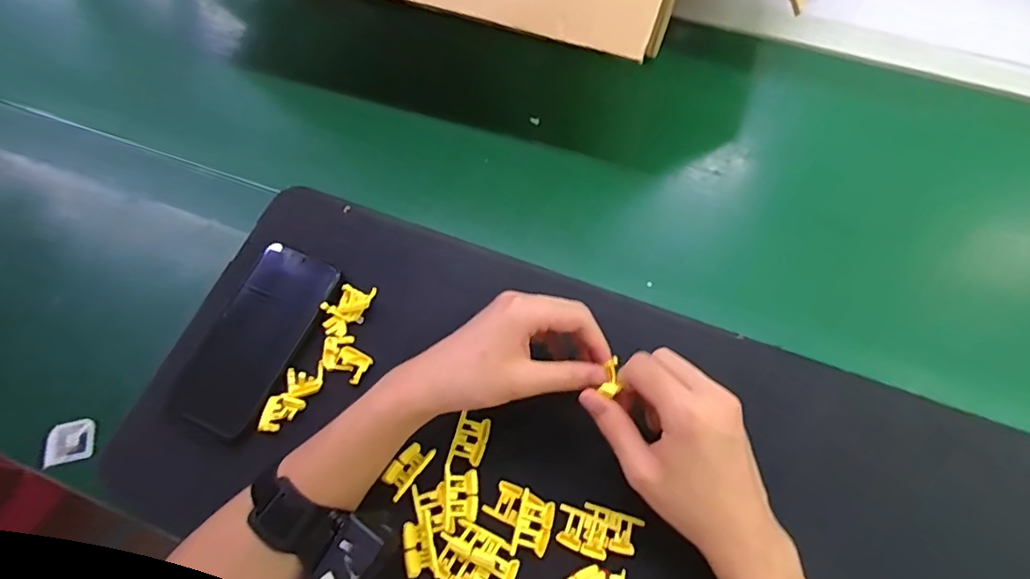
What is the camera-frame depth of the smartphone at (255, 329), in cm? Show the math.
Opposite edges: (306, 254), (200, 426)
True size across the view ≈ 16.8 cm
Size in the image = √((306 − 200)² + (426 − 254)²) = 202 px
Focal length ≈ 540 px
Distance = focal length × true size ÷ size in the image = 540 × 16.8 ÷ 202 = 44.9 cm
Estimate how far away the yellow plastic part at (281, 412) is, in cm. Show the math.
Opposite edges: (257, 430), (294, 397)
True size across the view ≈ 4.0 cm
Size in the image = √((294 − 257)² + (430 − 397)²) = 50 px
Distance = focal length × true size ÷ size in the image = 540 × 4.0 ÷ 50 = 43.2 cm
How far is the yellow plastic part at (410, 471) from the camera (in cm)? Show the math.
Opposite edges: (435, 449), (392, 501)
True size across the view ≈ 5.1 cm
Size in the image = √((435 − 392)² + (501 − 449)²) = 67 px
Distance = focal length × true size ÷ size in the image = 540 × 5.1 ÷ 67 = 41.1 cm
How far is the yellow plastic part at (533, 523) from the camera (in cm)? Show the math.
Opposite edges: (527, 488), (513, 551)
True size across the view ≈ 4.6 cm
Size in the image = √((527 − 513)² + (551 − 488)²) = 65 px
Distance = focal length × true size ÷ size in the image = 540 × 4.6 ÷ 65 = 38.2 cm
